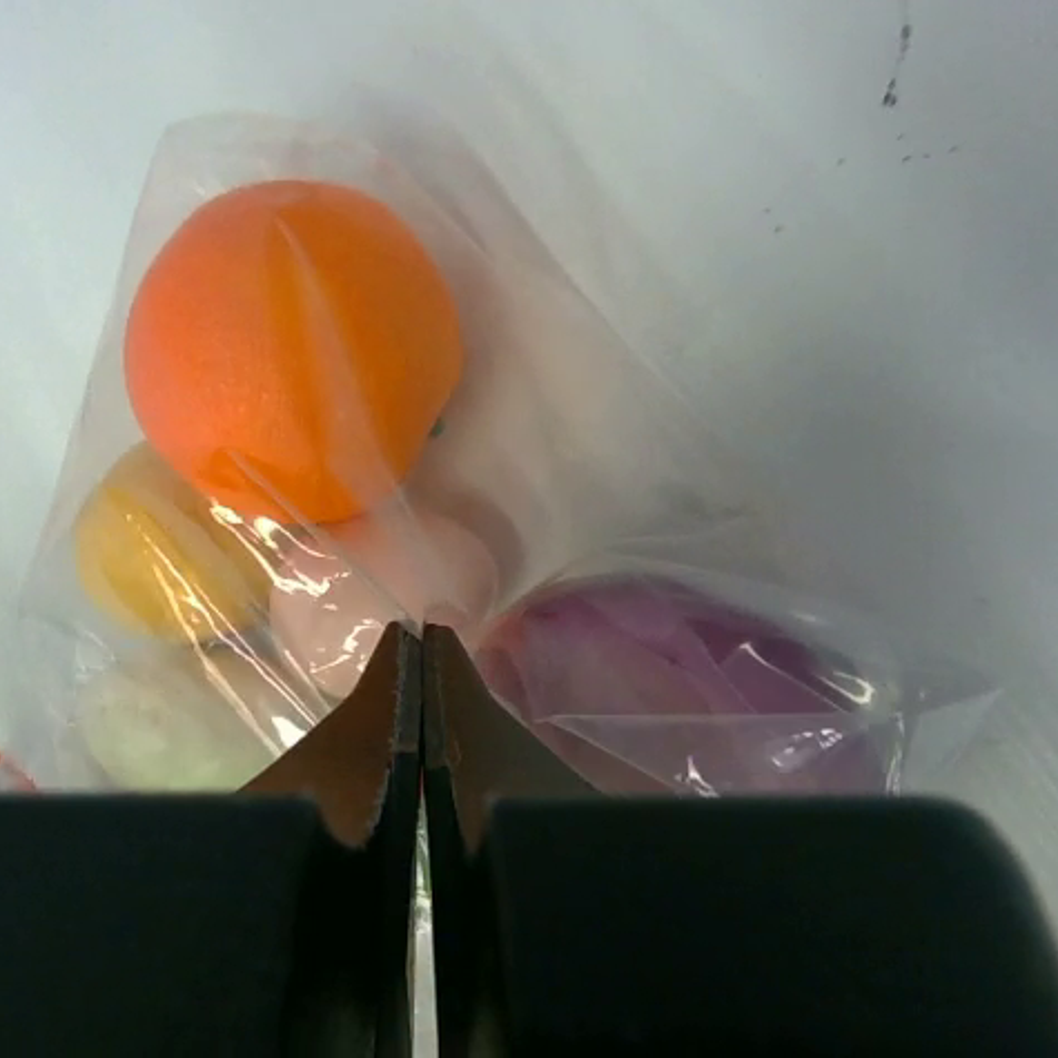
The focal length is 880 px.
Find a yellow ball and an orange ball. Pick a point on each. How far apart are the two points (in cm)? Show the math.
Yellow ball: at (172, 573), depth ~ 24.1 cm
Orange ball: at (292, 324), depth ~ 17.3 cm
Gap in the image plane ~ 6.9 cm
Depth gap = 24.1 - 17.3 = 6.8 cm
Straight-line distance = sqrt(gap in the image plane**2 + depth gap**2) = sqrt(6.9**2 + 6.8**2) = 9.7 cm
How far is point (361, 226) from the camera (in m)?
0.180
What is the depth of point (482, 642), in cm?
19.7
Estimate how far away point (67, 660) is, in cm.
36.1
